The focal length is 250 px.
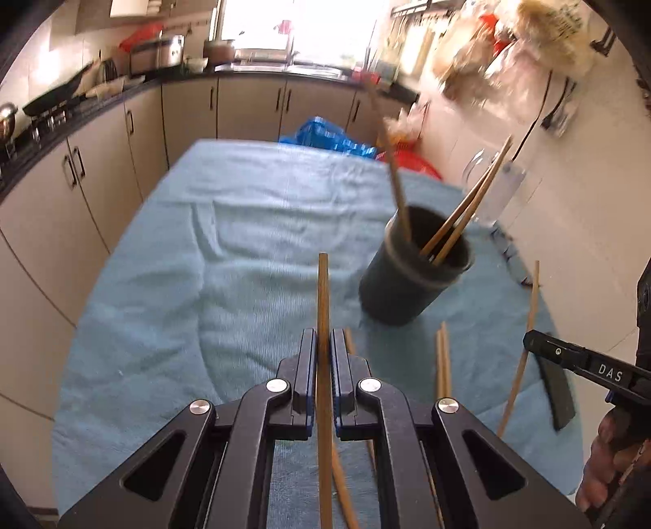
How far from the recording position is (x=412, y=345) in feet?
0.785

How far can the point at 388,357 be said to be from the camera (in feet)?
0.742

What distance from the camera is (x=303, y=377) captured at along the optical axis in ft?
0.273

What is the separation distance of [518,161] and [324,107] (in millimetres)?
1001

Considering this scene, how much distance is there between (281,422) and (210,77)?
1.468 meters

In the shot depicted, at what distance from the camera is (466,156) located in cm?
74.7

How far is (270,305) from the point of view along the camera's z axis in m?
0.236

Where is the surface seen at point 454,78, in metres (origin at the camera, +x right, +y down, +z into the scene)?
(0.516, -0.758, 0.662)

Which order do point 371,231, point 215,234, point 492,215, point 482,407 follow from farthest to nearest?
point 492,215
point 371,231
point 215,234
point 482,407

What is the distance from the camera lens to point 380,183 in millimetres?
440

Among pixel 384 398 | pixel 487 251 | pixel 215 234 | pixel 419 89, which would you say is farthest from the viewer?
pixel 419 89

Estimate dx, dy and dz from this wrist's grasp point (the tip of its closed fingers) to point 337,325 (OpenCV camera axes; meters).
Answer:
(0.013, 0.017, 0.107)

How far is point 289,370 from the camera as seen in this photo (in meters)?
0.088

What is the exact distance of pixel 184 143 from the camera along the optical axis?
1.193 meters

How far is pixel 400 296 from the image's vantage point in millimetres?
213

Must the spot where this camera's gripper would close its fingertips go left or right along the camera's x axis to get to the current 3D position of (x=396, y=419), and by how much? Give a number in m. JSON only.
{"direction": "right", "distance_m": 0.021}

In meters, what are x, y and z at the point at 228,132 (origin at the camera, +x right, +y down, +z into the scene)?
(-0.534, -0.785, 1.181)

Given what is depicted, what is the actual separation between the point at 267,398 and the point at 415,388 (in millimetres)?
189

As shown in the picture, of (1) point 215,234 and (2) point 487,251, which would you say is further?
(2) point 487,251

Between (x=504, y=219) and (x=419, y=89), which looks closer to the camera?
(x=504, y=219)

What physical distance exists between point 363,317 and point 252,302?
0.111 meters

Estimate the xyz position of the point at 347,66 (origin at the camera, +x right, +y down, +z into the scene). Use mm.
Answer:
(167, -1440, 1318)

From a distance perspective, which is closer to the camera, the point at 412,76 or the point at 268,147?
the point at 268,147

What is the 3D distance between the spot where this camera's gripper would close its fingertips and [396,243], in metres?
0.101

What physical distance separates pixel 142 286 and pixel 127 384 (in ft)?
0.341

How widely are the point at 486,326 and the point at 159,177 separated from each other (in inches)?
65.82

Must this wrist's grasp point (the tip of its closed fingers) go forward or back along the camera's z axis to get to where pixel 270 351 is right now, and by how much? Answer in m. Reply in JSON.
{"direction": "forward", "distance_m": 0.076}
